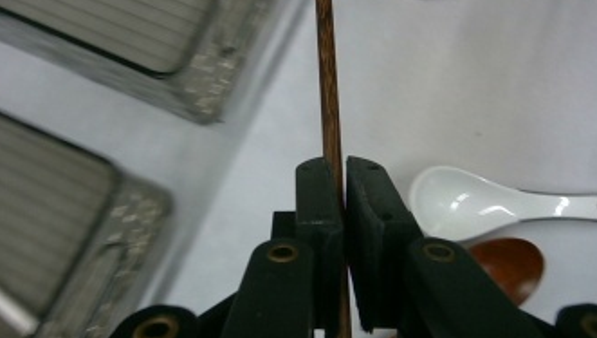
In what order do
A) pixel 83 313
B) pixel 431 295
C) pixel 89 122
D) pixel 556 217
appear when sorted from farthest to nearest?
pixel 89 122
pixel 556 217
pixel 83 313
pixel 431 295

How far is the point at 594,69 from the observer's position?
0.823ft

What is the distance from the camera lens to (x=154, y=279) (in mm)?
230

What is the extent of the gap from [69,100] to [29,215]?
75 mm

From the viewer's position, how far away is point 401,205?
0.269ft

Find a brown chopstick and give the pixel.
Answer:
(329, 64)

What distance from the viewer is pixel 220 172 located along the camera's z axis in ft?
0.79

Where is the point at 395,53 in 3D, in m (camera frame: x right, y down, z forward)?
(0.064, -0.076, 0.254)

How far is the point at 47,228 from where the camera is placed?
0.23 meters

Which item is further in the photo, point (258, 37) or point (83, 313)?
point (258, 37)

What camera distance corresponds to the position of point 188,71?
0.591 feet

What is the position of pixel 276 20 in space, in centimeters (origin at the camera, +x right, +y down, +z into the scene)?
(-1.4, -9.8, 25.9)

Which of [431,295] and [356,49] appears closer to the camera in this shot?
[431,295]

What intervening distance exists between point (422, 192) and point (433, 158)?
0.03m

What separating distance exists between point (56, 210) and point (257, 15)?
169 millimetres

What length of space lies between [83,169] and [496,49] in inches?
10.80

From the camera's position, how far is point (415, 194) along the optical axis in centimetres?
21.5

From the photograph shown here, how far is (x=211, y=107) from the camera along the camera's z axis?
23.1 centimetres
